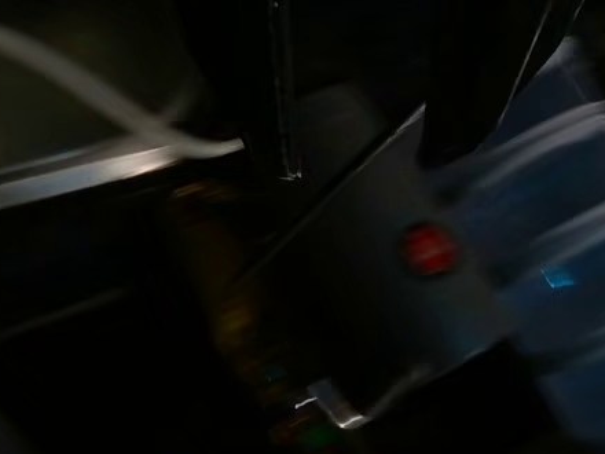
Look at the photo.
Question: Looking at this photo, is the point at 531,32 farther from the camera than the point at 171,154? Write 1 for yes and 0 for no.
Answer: 0

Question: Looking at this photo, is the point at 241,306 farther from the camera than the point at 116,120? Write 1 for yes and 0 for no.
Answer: 1

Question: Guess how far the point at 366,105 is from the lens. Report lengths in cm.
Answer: 45.8 centimetres

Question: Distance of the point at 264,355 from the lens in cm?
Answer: 49.4 centimetres

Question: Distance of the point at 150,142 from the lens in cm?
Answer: 44.7 centimetres

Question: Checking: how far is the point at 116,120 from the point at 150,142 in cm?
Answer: 3.1 centimetres

